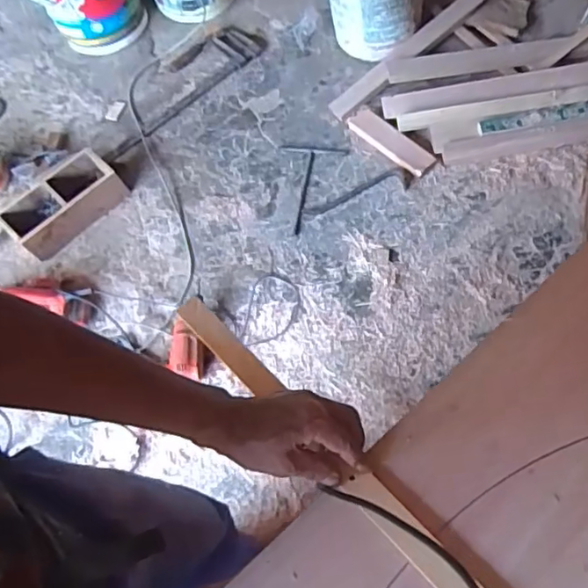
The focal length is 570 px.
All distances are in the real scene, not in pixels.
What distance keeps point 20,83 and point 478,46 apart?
4.537 ft

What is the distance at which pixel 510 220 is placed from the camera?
4.770ft

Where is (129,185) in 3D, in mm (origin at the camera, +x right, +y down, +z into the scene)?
(-431, -291, 1669)

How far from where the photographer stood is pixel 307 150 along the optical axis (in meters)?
1.649

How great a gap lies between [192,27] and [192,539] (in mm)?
1651

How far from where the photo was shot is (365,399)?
51.64 inches

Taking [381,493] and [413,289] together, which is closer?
[381,493]

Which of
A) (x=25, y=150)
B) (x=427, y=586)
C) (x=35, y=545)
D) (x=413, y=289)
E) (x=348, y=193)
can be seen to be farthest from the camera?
(x=25, y=150)

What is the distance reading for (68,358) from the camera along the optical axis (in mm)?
450

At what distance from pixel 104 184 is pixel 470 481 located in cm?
135.1

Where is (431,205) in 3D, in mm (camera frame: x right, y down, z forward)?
(376, -237, 1515)

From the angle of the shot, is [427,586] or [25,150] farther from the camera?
[25,150]

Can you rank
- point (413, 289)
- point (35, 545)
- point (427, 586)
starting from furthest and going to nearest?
1. point (413, 289)
2. point (427, 586)
3. point (35, 545)

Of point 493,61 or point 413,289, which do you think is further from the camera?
point 493,61

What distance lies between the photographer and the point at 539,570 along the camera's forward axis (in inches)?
18.37

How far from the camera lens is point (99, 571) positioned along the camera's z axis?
1.535ft

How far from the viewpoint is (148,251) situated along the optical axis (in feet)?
5.241

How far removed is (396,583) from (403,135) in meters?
1.332

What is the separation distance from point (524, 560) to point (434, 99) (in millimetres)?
1382

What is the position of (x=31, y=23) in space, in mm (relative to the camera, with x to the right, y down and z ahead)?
(-825, -871, 2057)

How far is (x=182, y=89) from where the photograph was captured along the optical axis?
183.6 cm

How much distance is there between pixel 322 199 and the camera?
1575mm

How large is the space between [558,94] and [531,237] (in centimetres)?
42.4
